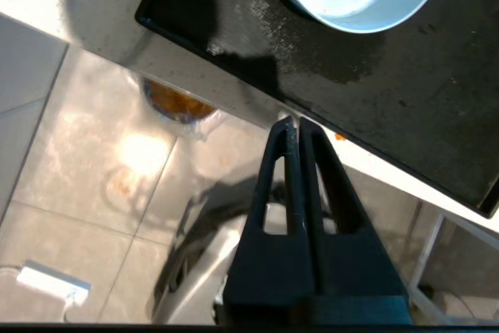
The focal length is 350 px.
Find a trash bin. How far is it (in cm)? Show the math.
Pixel: (175, 104)
Endpoints: (145, 98), (214, 129)
Size in pixels = sqrt((214 - 145)^2 + (129 - 98)^2) = 76 px
Physical size ≈ 17.3 cm
Distance = focal length * physical size / size in pixels = 350 * 17.3 / 76 = 79.7 cm
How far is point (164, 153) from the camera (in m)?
1.088
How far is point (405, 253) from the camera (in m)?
1.443
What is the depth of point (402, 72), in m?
0.289
